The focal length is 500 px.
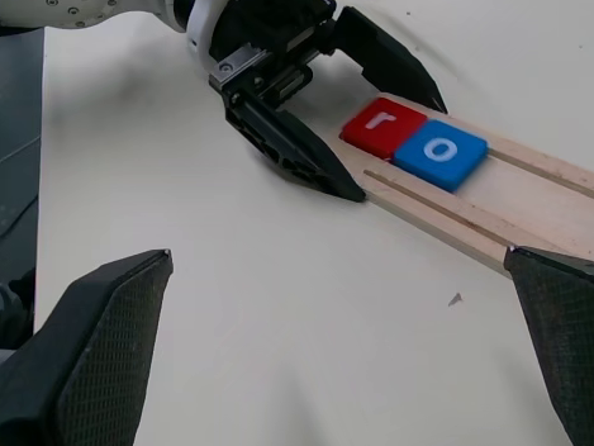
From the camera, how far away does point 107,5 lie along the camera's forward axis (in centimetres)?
26.3

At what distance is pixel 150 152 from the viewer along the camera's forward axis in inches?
10.97

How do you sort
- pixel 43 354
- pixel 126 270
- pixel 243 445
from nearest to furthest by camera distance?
pixel 43 354, pixel 126 270, pixel 243 445

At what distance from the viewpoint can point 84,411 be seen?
0.204 ft

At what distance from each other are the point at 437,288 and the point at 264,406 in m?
0.080

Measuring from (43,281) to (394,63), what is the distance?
0.657 ft

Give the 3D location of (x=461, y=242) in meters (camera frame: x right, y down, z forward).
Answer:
(0.065, 0.008, 0.200)

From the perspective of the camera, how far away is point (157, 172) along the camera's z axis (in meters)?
0.267

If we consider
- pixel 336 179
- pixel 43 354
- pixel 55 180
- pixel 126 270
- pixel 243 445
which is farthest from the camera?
pixel 55 180

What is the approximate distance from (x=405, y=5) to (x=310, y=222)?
0.178m

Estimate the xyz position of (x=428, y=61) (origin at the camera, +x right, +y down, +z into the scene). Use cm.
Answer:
(7.4, -9.1, 28.2)

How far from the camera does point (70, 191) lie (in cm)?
27.2

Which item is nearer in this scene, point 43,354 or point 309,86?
point 43,354

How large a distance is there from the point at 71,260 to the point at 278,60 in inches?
5.48

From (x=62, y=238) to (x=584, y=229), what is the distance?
23.7 centimetres

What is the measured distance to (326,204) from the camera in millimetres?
232

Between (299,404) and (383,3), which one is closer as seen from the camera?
(299,404)

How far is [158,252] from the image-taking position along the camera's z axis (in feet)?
0.326

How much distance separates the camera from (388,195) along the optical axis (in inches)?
8.72

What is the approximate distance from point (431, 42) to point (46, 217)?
0.781 feet

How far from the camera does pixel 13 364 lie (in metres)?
0.061

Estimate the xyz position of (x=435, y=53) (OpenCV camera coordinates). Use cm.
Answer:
(7.9, -9.7, 28.6)

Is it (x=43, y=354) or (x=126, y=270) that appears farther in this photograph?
(x=126, y=270)
